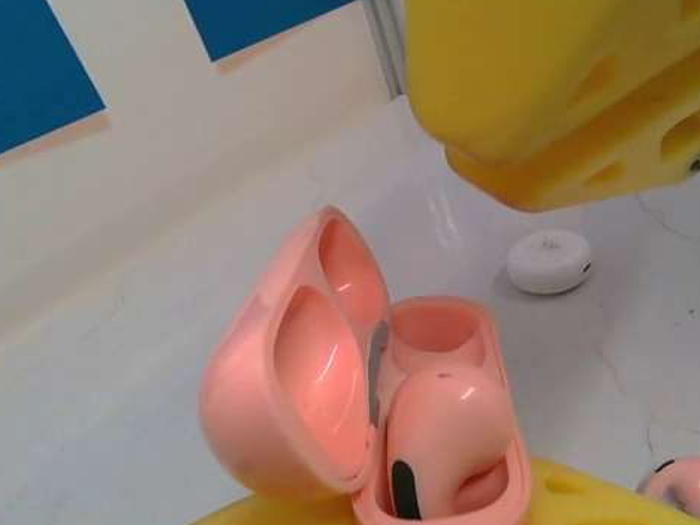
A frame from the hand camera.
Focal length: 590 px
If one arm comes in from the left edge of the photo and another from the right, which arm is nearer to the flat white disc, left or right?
right
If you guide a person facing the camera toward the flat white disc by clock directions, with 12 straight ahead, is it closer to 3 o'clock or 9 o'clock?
9 o'clock
